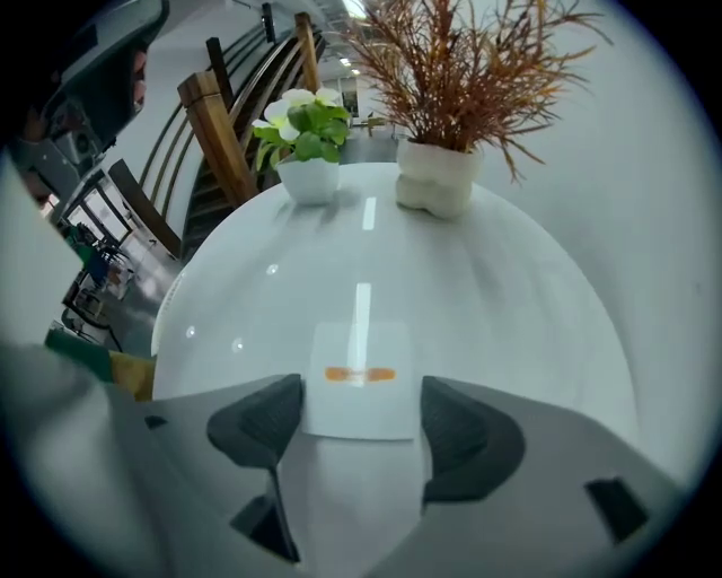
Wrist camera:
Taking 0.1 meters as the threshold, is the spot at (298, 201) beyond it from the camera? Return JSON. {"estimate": true}
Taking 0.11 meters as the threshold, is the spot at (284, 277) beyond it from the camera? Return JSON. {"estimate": true}
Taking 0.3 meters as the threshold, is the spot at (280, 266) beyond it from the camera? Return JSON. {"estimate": false}
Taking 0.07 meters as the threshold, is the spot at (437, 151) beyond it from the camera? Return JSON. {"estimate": true}
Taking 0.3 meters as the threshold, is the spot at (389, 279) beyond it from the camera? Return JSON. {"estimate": false}
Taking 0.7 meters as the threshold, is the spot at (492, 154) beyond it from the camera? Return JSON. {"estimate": false}
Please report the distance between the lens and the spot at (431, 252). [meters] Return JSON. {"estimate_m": 0.164}
